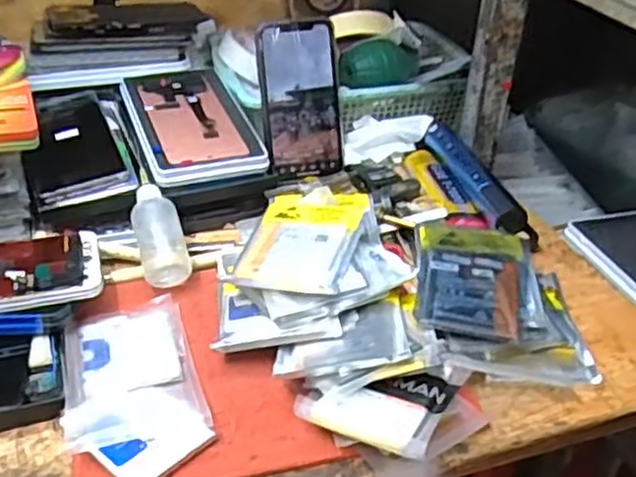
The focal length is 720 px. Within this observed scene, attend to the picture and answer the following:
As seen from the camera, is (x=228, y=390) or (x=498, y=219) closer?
(x=228, y=390)

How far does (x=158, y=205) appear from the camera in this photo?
0.566 meters

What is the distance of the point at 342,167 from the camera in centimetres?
68.5

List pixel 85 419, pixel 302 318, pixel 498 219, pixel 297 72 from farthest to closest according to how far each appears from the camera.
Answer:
pixel 297 72
pixel 498 219
pixel 302 318
pixel 85 419

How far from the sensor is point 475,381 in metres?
0.486

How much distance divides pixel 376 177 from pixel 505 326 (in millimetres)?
215

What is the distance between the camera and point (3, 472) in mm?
415

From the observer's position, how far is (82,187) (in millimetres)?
579

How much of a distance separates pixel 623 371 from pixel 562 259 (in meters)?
0.131

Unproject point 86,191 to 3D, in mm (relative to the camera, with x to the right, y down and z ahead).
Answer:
(-187, -38, 576)

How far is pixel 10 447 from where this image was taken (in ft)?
1.409

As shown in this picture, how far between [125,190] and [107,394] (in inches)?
7.71

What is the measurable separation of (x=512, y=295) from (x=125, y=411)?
273 mm

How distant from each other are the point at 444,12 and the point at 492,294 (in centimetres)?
65.3

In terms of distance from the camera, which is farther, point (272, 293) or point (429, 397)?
point (272, 293)

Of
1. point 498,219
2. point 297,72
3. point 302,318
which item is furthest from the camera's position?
point 297,72

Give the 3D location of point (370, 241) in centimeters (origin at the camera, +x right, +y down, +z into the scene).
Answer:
(4.0, 0.2, 55.0)

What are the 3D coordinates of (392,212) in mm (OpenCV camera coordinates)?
(63, -22, 612)

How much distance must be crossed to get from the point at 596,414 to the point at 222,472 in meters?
0.242

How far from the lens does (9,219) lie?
0.565 metres

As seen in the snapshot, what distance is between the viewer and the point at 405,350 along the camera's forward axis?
1.457ft

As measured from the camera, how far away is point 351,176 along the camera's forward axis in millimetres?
673
